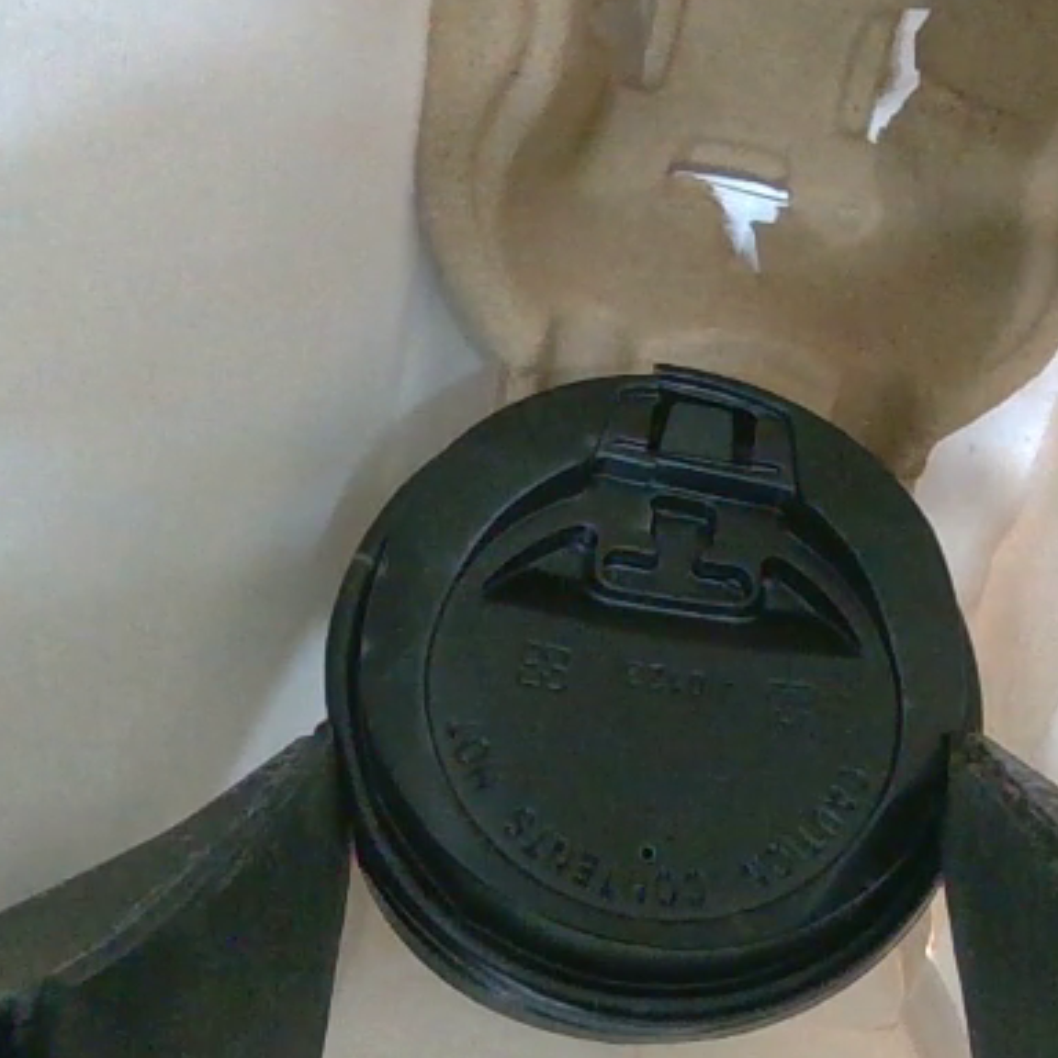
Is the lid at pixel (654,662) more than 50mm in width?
Yes
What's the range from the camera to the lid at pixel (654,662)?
Maybe 146mm.
